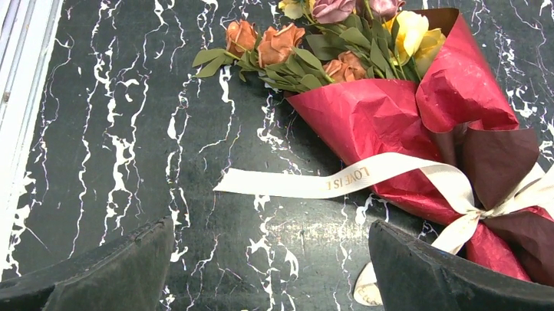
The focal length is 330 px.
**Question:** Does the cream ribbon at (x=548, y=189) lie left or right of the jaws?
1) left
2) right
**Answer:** 2

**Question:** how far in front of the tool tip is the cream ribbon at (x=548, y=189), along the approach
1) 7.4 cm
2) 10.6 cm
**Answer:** 2

